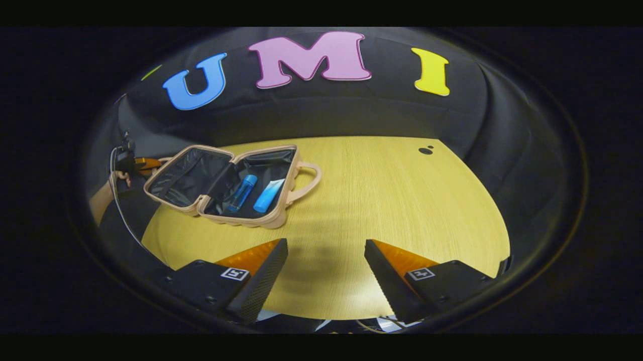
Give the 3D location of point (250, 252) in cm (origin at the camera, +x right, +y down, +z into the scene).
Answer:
(-6.1, 5.8, 10.9)

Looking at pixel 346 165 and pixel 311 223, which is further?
pixel 346 165

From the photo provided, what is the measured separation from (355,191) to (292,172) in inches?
6.44

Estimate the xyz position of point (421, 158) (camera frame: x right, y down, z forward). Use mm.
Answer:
(362, -139, 445)

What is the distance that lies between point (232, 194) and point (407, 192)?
0.49m

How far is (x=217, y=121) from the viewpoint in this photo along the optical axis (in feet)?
1.57

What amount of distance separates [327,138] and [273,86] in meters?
0.34

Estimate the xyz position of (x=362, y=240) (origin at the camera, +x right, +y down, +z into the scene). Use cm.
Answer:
(7.8, 10.4, 26.7)

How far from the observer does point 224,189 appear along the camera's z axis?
0.39 metres

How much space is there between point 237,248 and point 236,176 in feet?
0.89

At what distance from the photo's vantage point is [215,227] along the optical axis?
0.32 meters

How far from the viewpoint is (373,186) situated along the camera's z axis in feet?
1.22

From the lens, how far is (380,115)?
471mm

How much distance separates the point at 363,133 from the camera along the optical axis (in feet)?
1.87

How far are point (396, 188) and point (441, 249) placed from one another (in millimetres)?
215

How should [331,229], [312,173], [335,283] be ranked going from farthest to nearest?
[312,173] → [331,229] → [335,283]

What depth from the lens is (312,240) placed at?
0.28 meters

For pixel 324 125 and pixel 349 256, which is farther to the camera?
pixel 324 125

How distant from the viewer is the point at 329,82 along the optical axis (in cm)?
35.7

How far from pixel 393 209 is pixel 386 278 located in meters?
0.26

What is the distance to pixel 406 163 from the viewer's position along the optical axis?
16.96 inches

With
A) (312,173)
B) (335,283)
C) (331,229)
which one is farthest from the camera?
(312,173)
